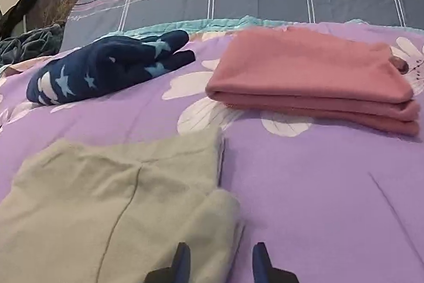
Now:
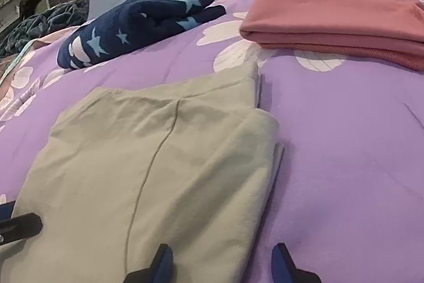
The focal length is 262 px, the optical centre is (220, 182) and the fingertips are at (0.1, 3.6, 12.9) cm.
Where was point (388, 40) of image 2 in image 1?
[357, 103]
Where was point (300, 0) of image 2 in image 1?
[269, 54]
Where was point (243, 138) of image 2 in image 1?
[204, 219]
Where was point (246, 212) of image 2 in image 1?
out of view
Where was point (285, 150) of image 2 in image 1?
[246, 227]
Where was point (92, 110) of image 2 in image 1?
[53, 164]
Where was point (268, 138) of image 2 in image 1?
[228, 220]
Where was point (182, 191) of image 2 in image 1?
[141, 272]
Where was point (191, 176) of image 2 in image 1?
[151, 255]
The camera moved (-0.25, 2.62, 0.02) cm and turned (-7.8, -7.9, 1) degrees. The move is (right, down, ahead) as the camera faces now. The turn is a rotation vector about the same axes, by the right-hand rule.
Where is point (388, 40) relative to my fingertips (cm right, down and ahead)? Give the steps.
Match in image 1: (357, 103)
Lens distortion: too large to triangulate
Depth by eye ~ 16.3 cm
Right of the camera ~ 14.2 cm
Down from the camera ~ -12.0 cm
From the fingertips = (right, down, depth) - fingertips = (14.2, -12.0, 16.3) - (0.1, 3.6, 12.9) = (14.1, -15.6, 3.4) cm
Between the fingers? no
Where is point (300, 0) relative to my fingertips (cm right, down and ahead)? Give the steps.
Match in image 1: (269, 54)
Lens distortion: too large to triangulate
Depth by eye ~ 21.5 cm
Right of the camera ~ 8.3 cm
Down from the camera ~ -18.9 cm
From the fingertips = (right, down, depth) - fingertips = (8.3, -18.9, 21.5) - (0.1, 3.6, 12.9) = (8.2, -22.5, 8.6) cm
Between the fingers? no
